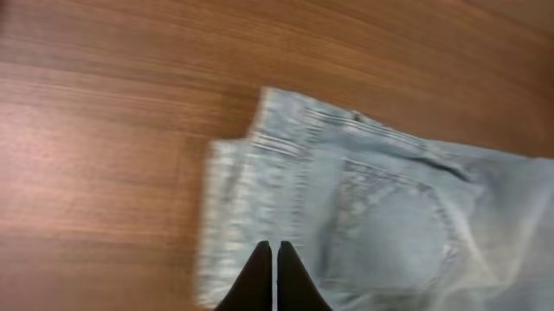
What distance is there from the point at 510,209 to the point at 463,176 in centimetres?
7.4

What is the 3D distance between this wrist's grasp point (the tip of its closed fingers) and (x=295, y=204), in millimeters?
189

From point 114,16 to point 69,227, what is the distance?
0.196 meters

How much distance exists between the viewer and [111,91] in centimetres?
25.4

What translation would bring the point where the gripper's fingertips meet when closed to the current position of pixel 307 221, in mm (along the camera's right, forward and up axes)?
(31, 188, -32)

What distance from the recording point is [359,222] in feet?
0.985

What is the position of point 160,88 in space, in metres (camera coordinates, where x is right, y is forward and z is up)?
(-0.112, 0.268, 0.065)

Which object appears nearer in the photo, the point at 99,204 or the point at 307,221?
the point at 99,204

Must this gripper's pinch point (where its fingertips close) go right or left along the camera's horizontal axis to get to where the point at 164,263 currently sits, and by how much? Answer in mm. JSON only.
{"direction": "left", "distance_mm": 99}

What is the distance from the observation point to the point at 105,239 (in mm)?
234

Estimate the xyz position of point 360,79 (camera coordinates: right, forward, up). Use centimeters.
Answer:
(10.0, 34.0, 9.4)

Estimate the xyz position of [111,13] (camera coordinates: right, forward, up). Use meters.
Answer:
(-0.159, 0.265, 0.137)

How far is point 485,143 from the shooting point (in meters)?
0.386

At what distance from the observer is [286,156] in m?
0.287

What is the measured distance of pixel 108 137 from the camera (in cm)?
24.8

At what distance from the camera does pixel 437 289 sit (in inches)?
12.28

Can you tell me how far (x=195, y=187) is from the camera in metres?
0.263

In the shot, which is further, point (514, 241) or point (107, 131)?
point (514, 241)

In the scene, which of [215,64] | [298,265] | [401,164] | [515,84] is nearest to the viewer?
[298,265]

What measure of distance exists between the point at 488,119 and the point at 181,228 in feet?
1.409

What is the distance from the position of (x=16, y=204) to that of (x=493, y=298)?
0.497m

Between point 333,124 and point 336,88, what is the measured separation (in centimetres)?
5.0

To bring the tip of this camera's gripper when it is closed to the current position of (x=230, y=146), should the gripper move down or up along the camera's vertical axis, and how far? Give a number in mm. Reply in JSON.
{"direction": "up", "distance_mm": 43}

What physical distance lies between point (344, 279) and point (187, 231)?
6.43 inches

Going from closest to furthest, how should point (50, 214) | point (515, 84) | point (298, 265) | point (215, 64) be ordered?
1. point (298, 265)
2. point (50, 214)
3. point (215, 64)
4. point (515, 84)

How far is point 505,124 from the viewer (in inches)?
15.95

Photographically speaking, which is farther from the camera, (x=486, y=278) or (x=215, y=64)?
(x=486, y=278)
